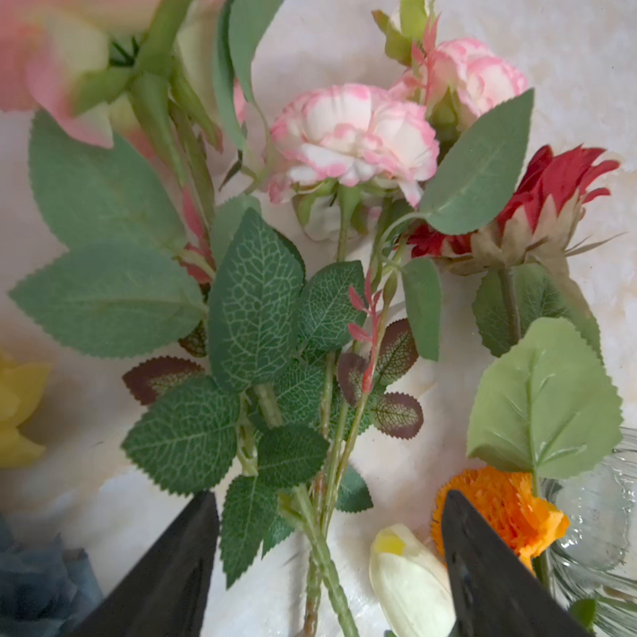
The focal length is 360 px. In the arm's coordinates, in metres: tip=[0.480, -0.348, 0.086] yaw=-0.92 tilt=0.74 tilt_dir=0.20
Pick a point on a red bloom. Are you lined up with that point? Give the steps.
Red bloom: at (560, 175)
Going straight down, the gripper lands at: (274, 459)
Gap right in the picture ~ 0.094 m
Gap up in the picture ~ 0.107 m
Picture right, in the arm's axes = (cos(yaw), sin(yaw)) = (cos(-0.92), sin(-0.92)) = (0.606, -0.796)
Picture up, in the arm's axes = (-sin(yaw), cos(yaw)) = (0.796, 0.606)
Move = gap right * picture right + gap up * picture up = 0.094 * (0.606, -0.796) + 0.107 * (0.796, 0.606) = (0.142, -0.010) m
New position = tip + move = (0.480, -0.348) + (0.142, -0.010) = (0.622, -0.358) m
Length of the move = sqrt(0.142**2 + (-0.010)**2) = 0.142 m
Lined up (within 0.02 m)? 0.142 >= 0.02, so no
